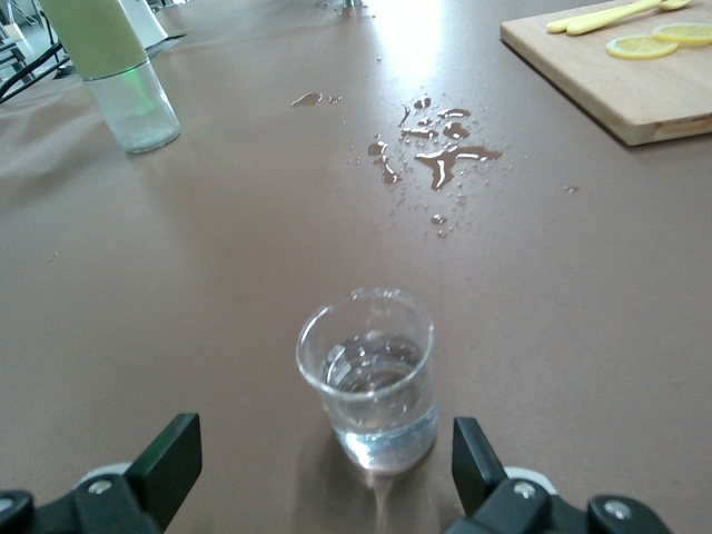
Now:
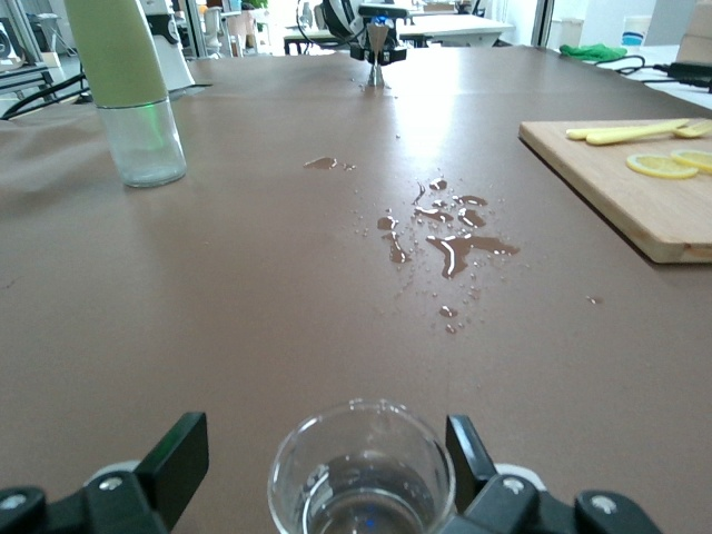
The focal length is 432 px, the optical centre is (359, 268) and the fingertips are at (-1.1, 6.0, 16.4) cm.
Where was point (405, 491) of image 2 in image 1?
[404, 358]
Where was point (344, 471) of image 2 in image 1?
[356, 350]
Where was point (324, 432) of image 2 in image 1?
[335, 319]
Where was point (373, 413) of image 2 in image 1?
[371, 300]
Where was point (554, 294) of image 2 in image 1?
[534, 189]
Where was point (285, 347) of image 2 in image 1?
[298, 272]
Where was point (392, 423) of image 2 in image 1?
[387, 306]
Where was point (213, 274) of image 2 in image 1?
[225, 221]
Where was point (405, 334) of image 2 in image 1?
[402, 244]
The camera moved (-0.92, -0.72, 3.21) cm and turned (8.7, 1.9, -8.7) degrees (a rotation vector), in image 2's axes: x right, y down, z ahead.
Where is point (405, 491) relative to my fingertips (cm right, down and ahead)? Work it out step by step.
Match in image 1: (404, 358)
Lens distortion: small
Without the rotation = (404, 358) rotated by (-8.7, -1.9, 8.7) degrees = (371, 434)
Shift in y = 434 − 491 = -57 px
Pixels from centre = 434 − 268 = 166 px
Depth = (focal length × move down − pixels from centre × move ahead) / shift = (432 × (-0.72) − 166 × 3.21) / (-57) = (-311.04 − 532.86) / (-57) = -843.9 / (-57) = 14.8 cm
Right of the camera = (x − centre x) × depth / focal length = (405 − 359) × 14.8 / 432 = 1.6 cm
Down from the camera = (y − centre y) × depth / focal length = (491 − 268) × 14.8 / 432 = 7.6 cm
From the fingertips = (right, down, depth) − fingertips = (1.6, 7.6, 14.8) − (-1.1, 6.0, 16.4) = (2.7, 1.6, -1.6) cm
Would closing now pinch that exact spot? maybe
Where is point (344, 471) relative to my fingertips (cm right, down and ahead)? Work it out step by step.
Match in image 1: (356, 350)
Lens distortion: small
Without the rotation = (356, 350) rotated by (-8.7, -1.9, 8.7) degrees = (323, 418)
Shift in y = 418 − 471 = -53 px
Pixels from centre = 418 − 268 = 150 px
Depth = (focal length × move down − pixels from centre × move ahead) / shift = (432 × (-0.72) − 150 × 3.21) / (-53) = (-311.04 − 481.5) / (-53) = -792.54 / (-53) = 15.0 cm
Right of the camera = (x − centre x) × depth / focal length = (344 − 359) × 15.0 / 432 = -0.5 cm
Down from the camera = (y − centre y) × depth / focal length = (471 − 268) × 15.0 / 432 = 7.0 cm
From the fingertips = (right, down, depth) − fingertips = (-0.5, 7.0, 15.0) − (-1.1, 6.0, 16.4) = (0.6, 1.0, -1.4) cm
Would closing now pinch that exact spot? yes
